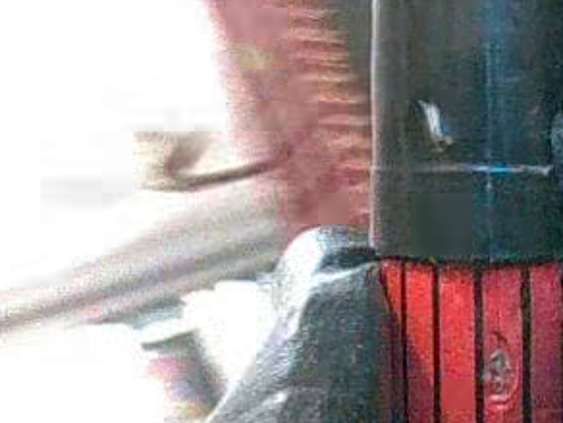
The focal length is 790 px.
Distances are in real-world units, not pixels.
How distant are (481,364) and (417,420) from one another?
1.0cm

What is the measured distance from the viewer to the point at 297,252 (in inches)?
3.54

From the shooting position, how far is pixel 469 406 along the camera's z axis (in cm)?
7.6

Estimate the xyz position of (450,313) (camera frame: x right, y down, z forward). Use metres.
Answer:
(0.017, 0.010, 0.075)

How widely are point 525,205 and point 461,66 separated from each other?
1.5 centimetres

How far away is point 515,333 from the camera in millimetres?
74

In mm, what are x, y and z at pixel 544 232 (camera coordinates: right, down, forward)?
(26, 2, 73)

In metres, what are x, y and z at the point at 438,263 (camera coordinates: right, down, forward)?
(0.015, 0.005, 0.076)

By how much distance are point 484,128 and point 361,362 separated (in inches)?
0.98

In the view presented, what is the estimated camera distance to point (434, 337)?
7.7cm

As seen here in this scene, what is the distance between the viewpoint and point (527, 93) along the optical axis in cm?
7.3

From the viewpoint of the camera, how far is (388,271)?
0.268 ft

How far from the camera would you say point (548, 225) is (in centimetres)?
7.4

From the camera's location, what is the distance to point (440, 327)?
7.6 centimetres

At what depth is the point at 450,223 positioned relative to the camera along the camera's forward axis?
2.90 inches

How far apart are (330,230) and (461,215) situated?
0.02 meters
